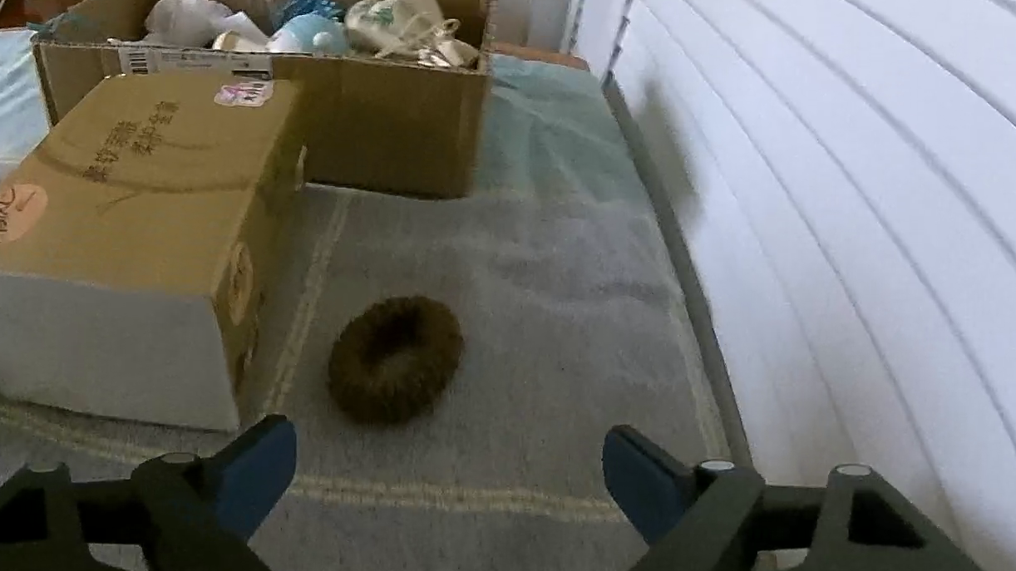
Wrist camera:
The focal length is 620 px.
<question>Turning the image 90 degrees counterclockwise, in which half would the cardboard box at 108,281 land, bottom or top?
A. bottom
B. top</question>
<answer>A</answer>
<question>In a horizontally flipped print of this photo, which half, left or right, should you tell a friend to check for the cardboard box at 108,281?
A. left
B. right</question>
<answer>B</answer>
